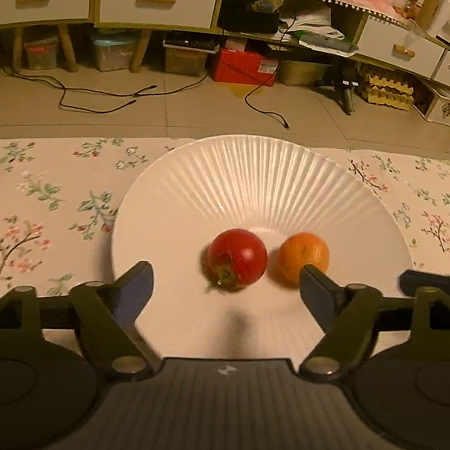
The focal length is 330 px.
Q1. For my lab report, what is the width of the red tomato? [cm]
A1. ~3.8 cm

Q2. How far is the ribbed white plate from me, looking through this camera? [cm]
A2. ~27.0 cm

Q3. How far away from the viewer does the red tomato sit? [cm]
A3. ~20.1 cm

